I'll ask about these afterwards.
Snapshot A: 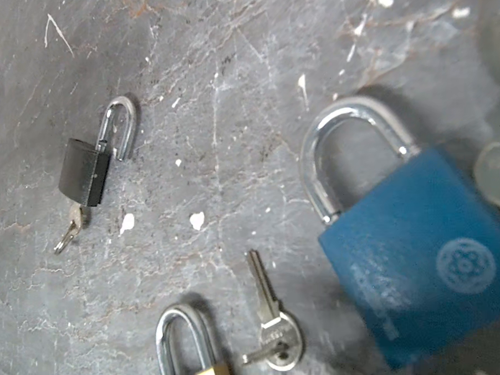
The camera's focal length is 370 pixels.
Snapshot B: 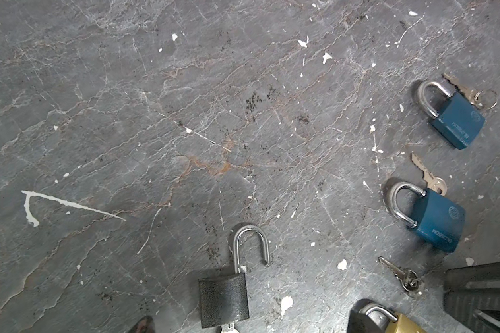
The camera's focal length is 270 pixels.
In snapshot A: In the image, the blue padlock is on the right.
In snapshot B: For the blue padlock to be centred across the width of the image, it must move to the left.
